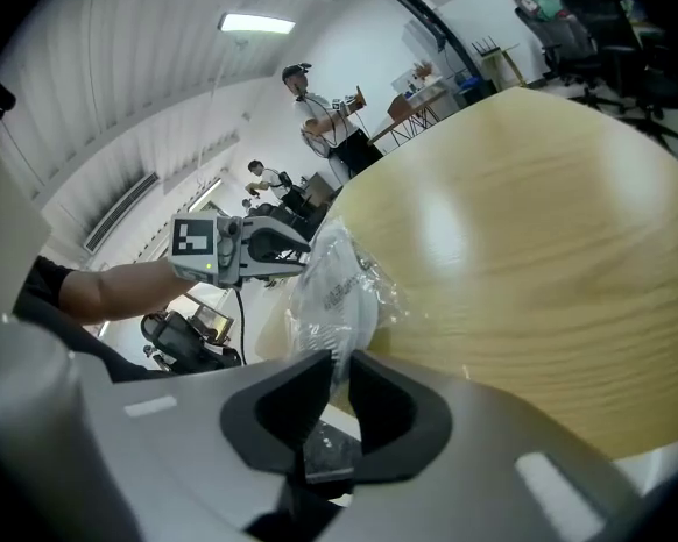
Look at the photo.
Q: Is the spot at <459, 291> out past 0.21 feet from the camera? Answer yes or no.
A: yes
Q: What is the depth value of the spot at <471, 340> (feet)?
A: approximately 0.3 feet
Q: I want to know how far the spot at <234, 313> is from the camera. Measure in feet.
A: approximately 11.2 feet
